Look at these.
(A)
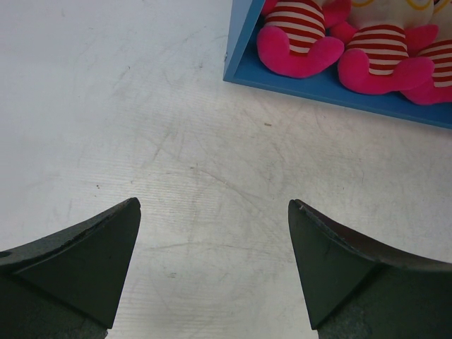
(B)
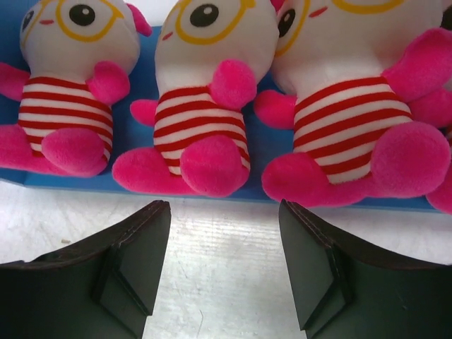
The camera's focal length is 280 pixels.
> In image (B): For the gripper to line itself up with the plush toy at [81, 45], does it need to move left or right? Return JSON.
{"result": "left"}
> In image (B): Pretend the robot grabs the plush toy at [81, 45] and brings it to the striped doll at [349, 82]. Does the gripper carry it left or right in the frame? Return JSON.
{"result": "right"}
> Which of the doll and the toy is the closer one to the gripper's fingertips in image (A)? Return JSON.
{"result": "toy"}
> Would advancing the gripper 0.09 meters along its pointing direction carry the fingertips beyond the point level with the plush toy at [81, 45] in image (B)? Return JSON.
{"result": false}
